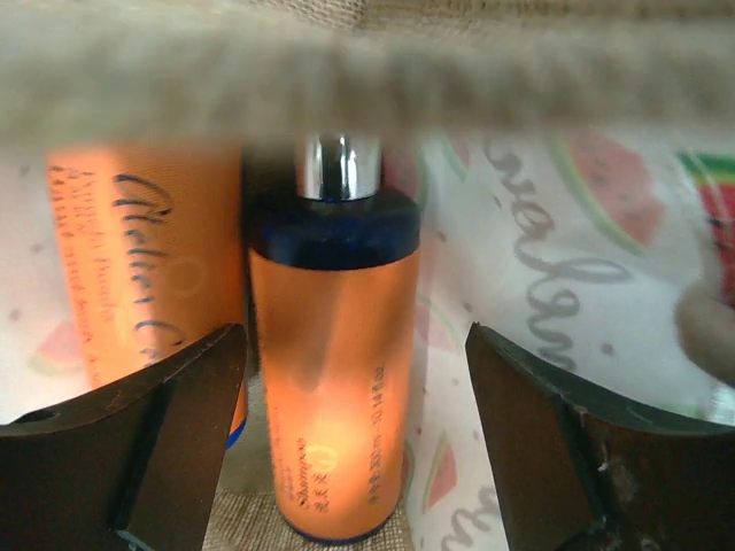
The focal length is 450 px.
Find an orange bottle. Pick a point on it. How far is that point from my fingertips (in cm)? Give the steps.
Where the fingertips would meet: at (354, 334), depth ≈ 14.9 cm
Orange bottle: at (334, 389), depth ≈ 14.5 cm
Forward = object depth − fingertip depth = 14.5 − 14.9 = -0.4 cm
Right of the fingertips ≈ -0.6 cm
Down from the fingertips ≈ 1.7 cm
Straight-line distance = √(forward² + right² + down²) = √((-0.4)² + (-0.6)² + 1.7²) = 1.8 cm
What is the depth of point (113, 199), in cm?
11.9
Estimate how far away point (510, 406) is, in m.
0.106
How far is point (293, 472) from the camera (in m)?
0.162
